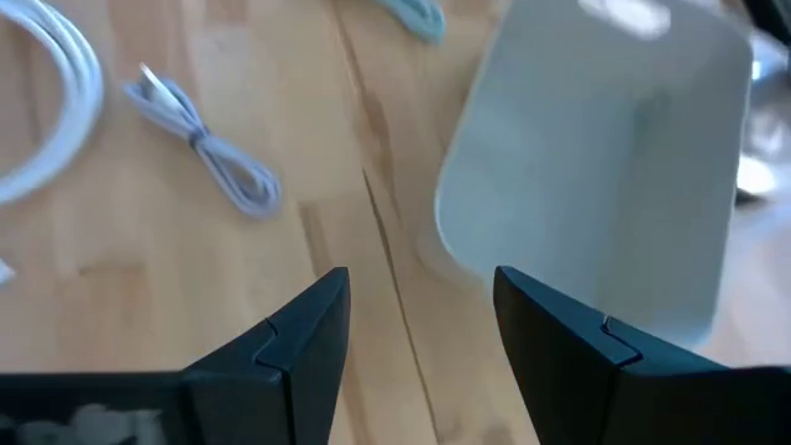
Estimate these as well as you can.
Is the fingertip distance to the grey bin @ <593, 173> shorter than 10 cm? No.
